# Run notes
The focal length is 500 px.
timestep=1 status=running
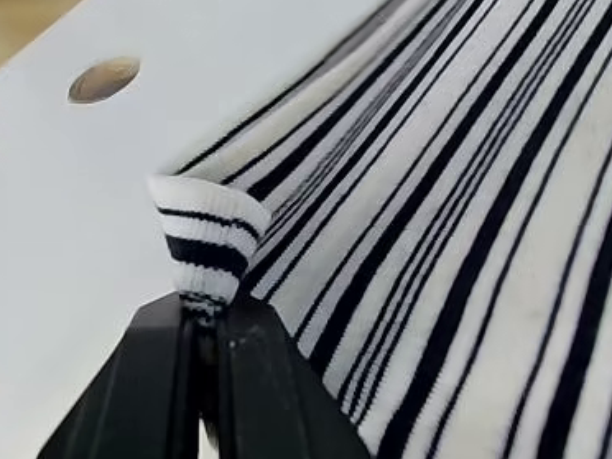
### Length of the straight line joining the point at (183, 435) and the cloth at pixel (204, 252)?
0.037 m

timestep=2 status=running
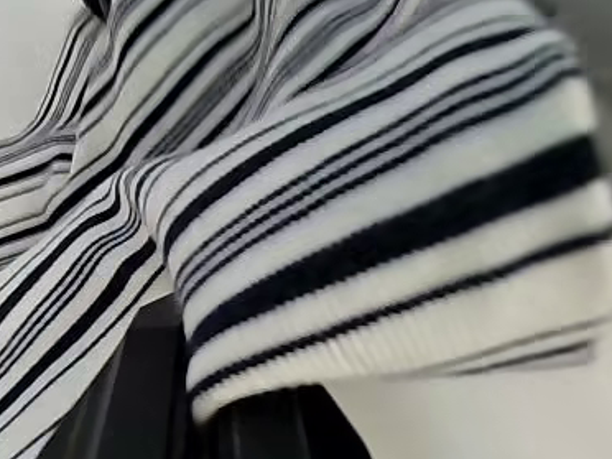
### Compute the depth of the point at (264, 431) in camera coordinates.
0.055 m

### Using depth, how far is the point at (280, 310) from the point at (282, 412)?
0.013 m

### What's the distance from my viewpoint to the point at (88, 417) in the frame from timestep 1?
0.057 m

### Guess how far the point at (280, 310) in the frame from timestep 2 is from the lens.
0.063 m

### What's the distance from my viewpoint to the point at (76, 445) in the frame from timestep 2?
0.052 m

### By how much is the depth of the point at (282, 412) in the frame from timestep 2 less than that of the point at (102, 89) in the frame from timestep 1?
0.228 m

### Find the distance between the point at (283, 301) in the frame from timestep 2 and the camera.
0.064 m

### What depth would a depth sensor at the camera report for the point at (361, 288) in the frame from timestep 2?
0.064 m

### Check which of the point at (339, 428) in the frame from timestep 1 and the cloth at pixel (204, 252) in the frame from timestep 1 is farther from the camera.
The cloth at pixel (204, 252) in the frame from timestep 1

